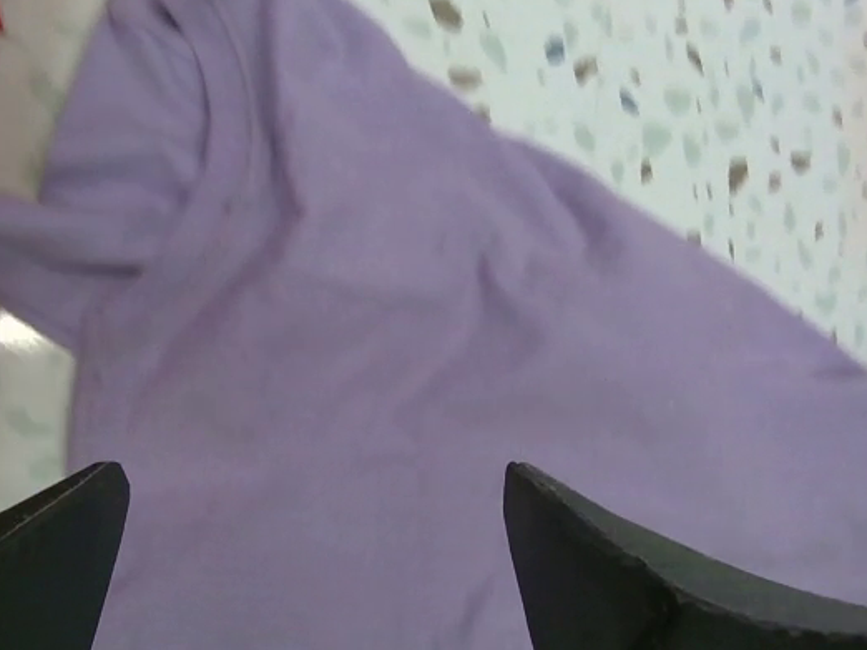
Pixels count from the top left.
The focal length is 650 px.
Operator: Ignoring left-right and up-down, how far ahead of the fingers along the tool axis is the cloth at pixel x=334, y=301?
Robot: 160 mm or so.
